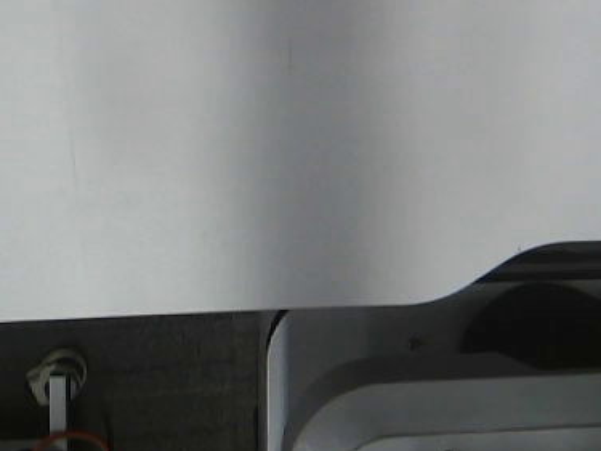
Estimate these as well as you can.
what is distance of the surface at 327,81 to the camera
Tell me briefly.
The depth at the surface at 327,81 is 29 centimetres.
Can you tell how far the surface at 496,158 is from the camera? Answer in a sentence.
Relative to the camera, the surface at 496,158 sits at a depth of 31 centimetres.
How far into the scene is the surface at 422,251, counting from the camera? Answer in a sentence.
The camera is separated from the surface at 422,251 by 32 centimetres.
